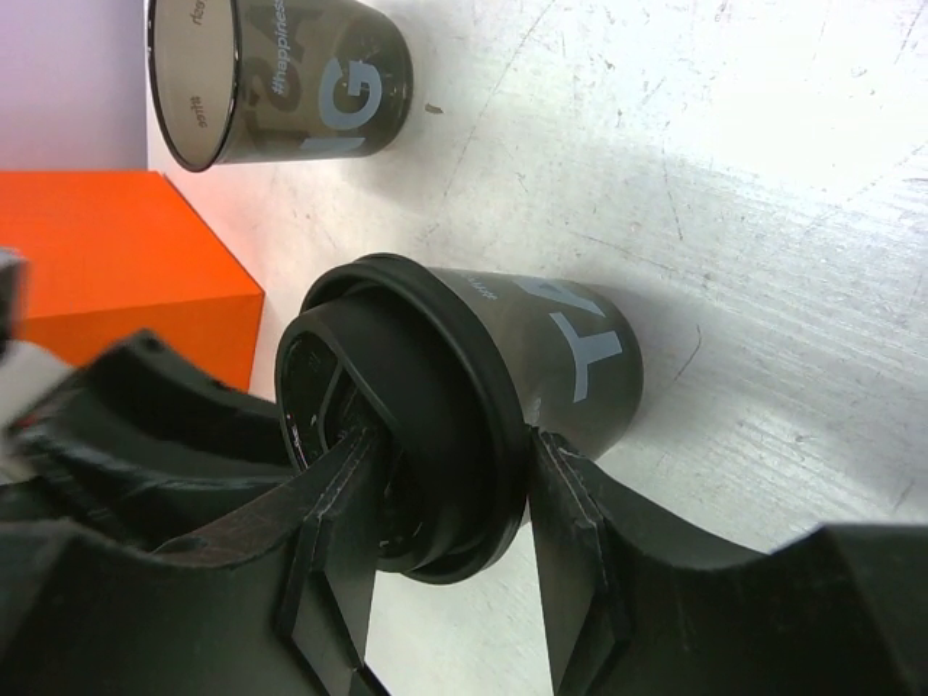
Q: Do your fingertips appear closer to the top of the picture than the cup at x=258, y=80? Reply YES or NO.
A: NO.
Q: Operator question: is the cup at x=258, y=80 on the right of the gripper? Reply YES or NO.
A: NO
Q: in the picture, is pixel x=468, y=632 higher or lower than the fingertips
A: Pixel x=468, y=632 is lower in the picture.
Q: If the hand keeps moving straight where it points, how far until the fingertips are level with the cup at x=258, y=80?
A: Roughly 0.118 metres ahead of the tips.
